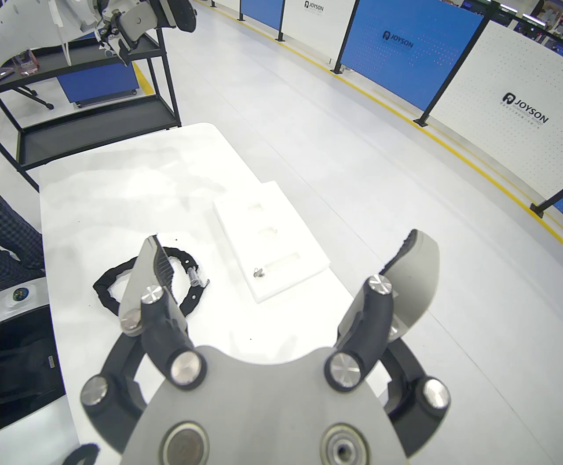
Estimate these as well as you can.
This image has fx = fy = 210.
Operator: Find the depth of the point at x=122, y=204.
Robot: Around 59 centimeters
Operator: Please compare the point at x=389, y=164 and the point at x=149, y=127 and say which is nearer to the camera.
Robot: The point at x=149, y=127
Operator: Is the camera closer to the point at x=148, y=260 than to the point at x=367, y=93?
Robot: Yes
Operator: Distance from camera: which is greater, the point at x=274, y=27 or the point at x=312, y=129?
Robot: The point at x=274, y=27
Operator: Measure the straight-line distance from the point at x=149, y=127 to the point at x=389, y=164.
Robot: Around 189 centimeters
